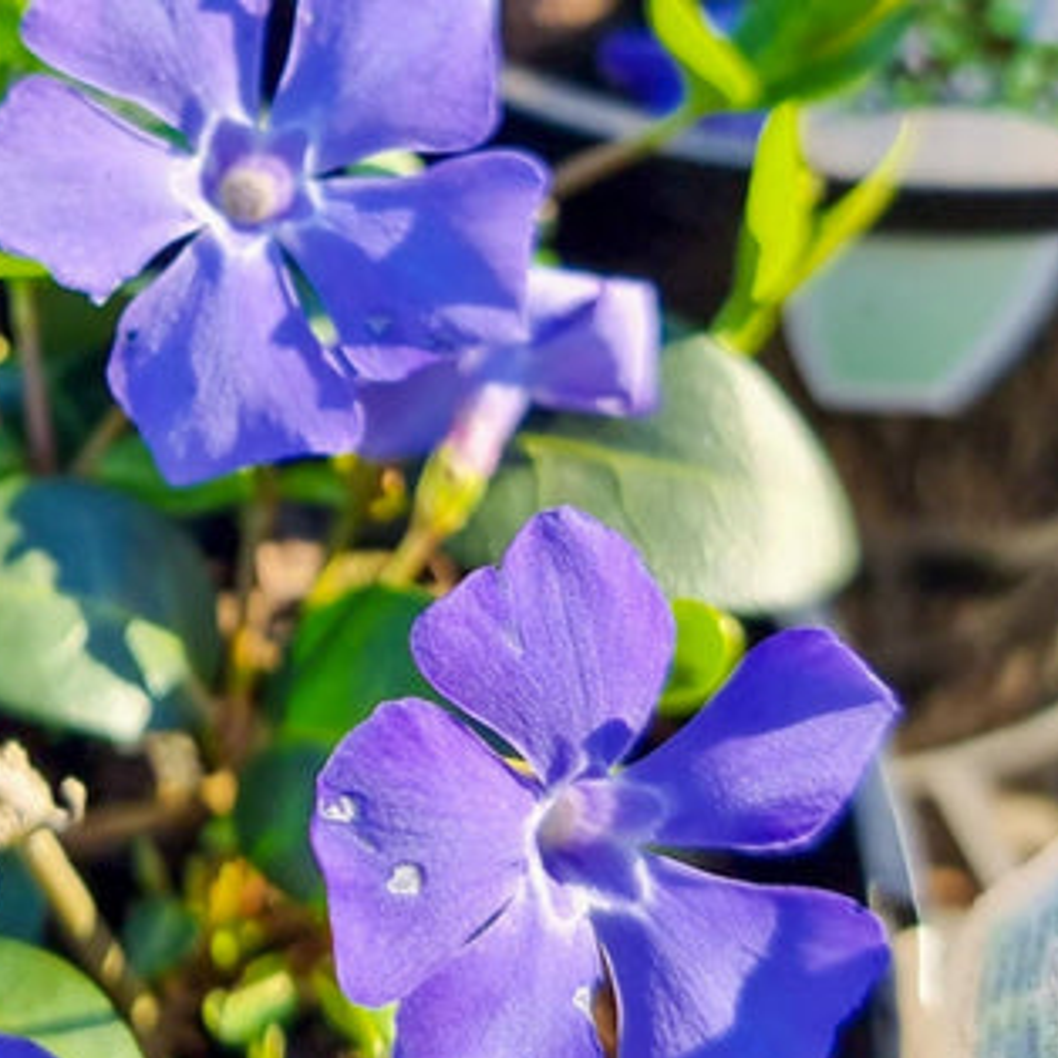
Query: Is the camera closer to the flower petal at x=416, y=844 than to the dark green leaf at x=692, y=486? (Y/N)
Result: Y
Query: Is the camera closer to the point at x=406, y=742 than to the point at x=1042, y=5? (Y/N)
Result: Y
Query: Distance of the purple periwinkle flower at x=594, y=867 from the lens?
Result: approx. 7.2 in
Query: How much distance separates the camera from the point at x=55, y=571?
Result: approx. 8.0 in
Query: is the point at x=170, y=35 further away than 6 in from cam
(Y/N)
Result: Y
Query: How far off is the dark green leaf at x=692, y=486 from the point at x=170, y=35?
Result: approx. 1.7 in
